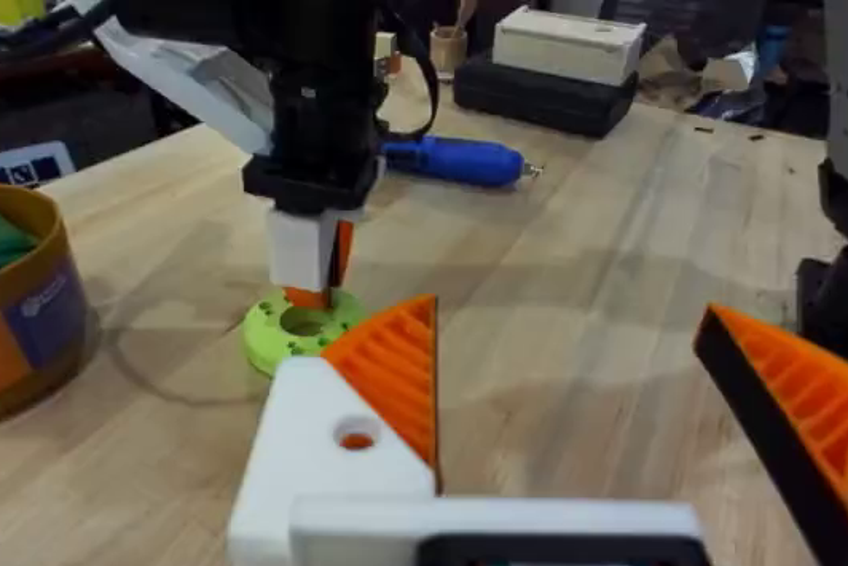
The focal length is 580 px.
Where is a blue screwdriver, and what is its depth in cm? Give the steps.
Pixel: (472, 161)
Endpoints: (459, 180), (463, 139)
Apparent size = sqrt((463 - 459)^2 + (180 - 139)^2) = 41 px
True size ≈ 4.4 cm
Depth = focal length * true size / apparent size = 580 * 4.4 / 41 = 62.2 cm
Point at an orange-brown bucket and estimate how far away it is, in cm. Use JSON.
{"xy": [5, 321], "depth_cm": 32.0}
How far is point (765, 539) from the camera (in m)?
0.315
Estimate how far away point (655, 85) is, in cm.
115.1
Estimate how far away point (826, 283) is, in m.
0.429
